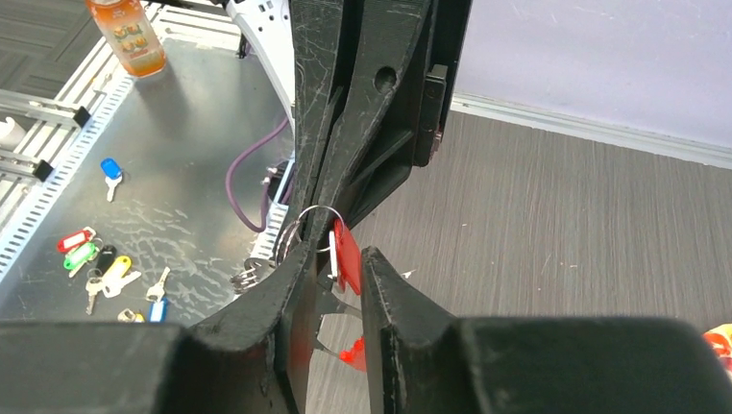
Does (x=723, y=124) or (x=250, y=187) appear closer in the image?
(x=250, y=187)

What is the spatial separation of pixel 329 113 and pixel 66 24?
2426mm

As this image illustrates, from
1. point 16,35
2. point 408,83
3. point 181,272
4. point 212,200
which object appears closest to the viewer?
point 408,83

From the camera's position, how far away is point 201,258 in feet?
1.97

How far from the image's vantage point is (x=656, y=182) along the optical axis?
0.70m

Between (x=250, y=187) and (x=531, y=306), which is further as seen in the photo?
(x=250, y=187)

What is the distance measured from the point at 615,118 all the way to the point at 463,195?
0.36 meters

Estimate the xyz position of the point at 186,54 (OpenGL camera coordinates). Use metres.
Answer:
(-0.349, 0.298, -0.786)

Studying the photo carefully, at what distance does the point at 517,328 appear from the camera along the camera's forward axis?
0.04 metres

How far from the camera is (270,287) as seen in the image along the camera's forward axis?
0.10 meters

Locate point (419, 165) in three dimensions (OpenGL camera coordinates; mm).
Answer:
(26, 20, -205)

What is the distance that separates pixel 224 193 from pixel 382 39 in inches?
21.98

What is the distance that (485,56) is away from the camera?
0.74 metres

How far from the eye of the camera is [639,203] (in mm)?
677

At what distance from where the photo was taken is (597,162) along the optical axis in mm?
711

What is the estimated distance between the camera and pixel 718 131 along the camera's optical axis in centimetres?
75.9

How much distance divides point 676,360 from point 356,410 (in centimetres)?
54.5

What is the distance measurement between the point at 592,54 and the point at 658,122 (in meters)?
0.21

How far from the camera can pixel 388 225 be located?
2.101 ft

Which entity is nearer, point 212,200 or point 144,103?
point 212,200

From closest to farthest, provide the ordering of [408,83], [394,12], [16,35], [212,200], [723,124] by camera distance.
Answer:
[394,12]
[408,83]
[212,200]
[723,124]
[16,35]

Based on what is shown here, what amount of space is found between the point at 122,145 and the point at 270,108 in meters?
0.26

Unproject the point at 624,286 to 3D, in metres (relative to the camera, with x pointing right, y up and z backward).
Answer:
(0.372, -0.115, -0.613)
